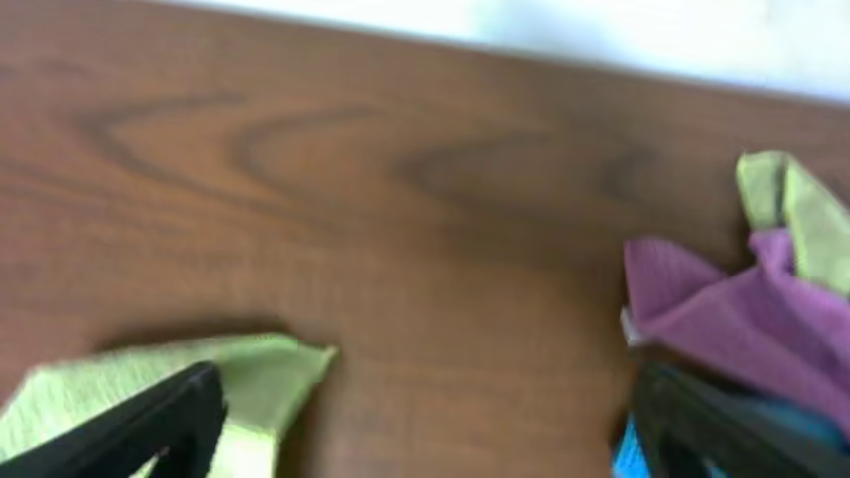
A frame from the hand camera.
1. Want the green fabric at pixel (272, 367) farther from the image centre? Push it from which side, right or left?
right
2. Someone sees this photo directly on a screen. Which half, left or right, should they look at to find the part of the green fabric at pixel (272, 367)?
left
